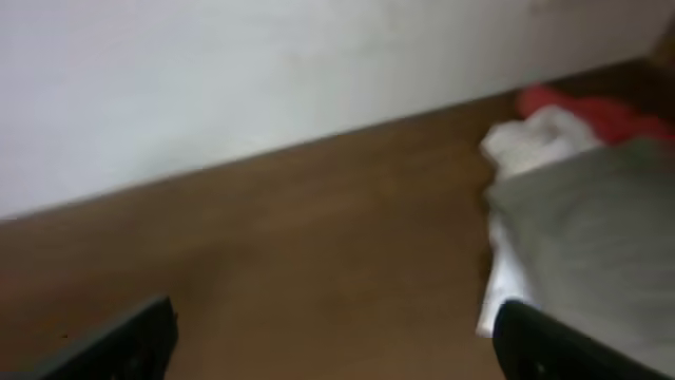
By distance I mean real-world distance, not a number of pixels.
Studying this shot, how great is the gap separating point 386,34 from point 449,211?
243 millimetres

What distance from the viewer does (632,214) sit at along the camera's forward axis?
0.364m

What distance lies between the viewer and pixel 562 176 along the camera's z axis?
0.414m

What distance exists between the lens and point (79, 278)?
479 mm

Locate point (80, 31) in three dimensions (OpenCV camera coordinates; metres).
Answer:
(-0.274, -0.170, 0.366)

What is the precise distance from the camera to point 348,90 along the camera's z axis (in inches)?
19.50

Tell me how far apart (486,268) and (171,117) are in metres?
0.453

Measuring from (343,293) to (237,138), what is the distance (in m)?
0.285

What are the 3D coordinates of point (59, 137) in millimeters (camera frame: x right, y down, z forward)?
(-376, -70, 463)

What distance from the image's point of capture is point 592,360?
0.061m

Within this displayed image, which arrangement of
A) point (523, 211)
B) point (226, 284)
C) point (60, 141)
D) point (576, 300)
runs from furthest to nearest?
point (60, 141)
point (226, 284)
point (523, 211)
point (576, 300)

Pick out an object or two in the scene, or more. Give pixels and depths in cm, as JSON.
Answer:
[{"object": "khaki garment", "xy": [597, 248], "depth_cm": 35.6}]

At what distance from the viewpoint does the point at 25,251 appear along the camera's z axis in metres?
0.523

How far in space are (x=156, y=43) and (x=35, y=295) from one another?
0.390 meters

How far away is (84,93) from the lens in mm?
422

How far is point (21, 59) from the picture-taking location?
0.377m

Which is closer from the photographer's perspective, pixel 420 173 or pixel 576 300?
pixel 576 300

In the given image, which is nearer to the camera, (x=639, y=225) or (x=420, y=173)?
(x=639, y=225)
